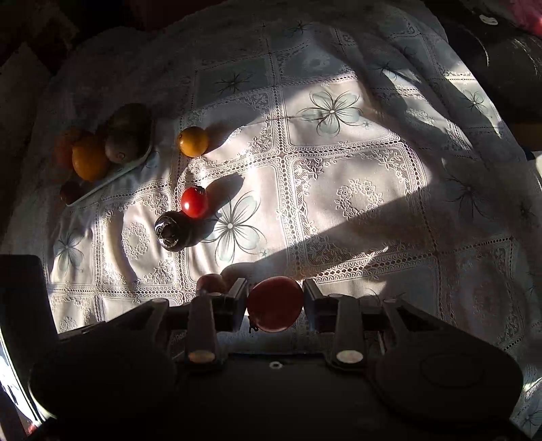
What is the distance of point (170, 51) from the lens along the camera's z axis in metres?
0.436

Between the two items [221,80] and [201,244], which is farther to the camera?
[221,80]

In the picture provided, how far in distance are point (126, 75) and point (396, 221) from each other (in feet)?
2.064

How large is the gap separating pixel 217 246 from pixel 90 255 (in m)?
0.197

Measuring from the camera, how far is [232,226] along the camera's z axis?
0.257 metres

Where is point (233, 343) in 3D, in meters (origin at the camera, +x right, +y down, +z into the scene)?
(-0.042, 0.117, 0.227)

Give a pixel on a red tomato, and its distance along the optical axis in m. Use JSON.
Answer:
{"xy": [275, 303], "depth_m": 0.129}

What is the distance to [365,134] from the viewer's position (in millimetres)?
256

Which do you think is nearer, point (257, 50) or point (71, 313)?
point (71, 313)

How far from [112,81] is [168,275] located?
0.539 metres

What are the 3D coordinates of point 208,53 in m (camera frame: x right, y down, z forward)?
(-0.132, -0.331, 0.396)

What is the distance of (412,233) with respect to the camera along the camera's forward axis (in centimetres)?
21.4

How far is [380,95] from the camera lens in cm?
30.2

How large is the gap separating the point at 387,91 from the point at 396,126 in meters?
0.085

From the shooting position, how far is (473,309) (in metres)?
0.188

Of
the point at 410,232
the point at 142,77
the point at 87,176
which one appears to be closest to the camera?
the point at 410,232

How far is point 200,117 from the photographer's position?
30.9 centimetres

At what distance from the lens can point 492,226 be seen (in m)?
0.211
